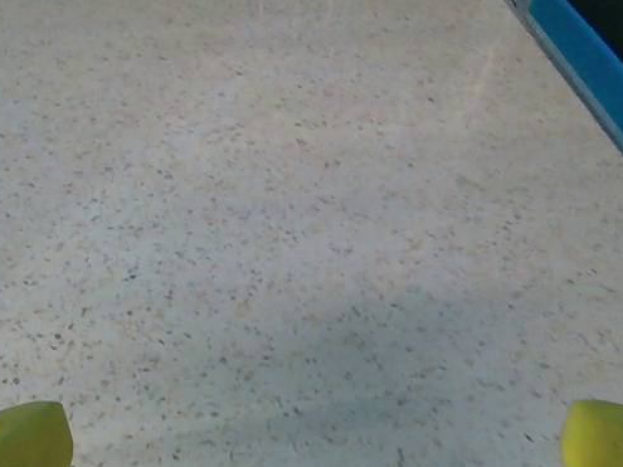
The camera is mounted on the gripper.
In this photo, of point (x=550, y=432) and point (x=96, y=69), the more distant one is point (x=96, y=69).
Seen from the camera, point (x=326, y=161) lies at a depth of 12.0 in.
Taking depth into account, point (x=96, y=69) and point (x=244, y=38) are 4.4 in apart.
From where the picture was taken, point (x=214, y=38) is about 14.8 in away.
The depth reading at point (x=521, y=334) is 9.5 in.
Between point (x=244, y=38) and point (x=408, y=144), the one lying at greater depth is point (x=244, y=38).
